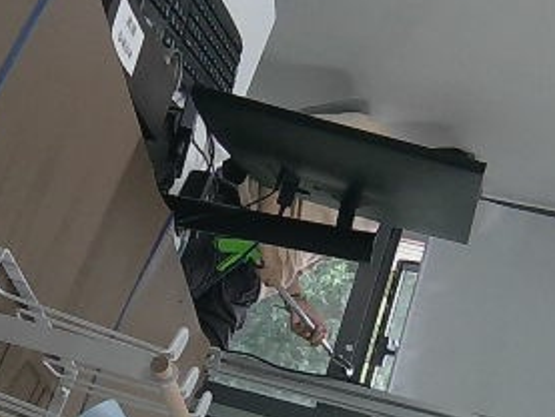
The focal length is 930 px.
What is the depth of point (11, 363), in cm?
80.3
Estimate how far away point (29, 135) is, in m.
0.736
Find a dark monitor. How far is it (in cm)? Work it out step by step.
Location: (401, 185)
Endpoints: (224, 145), (475, 207)
Size in the image = √((475 − 224)² + (207 − 145)²) = 259 px
Physical size ≈ 30.6 cm
Depth = focal length × physical size / size in the image = 930 × 30.6 / 259 = 109.9 cm
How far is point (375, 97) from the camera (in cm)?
270.8
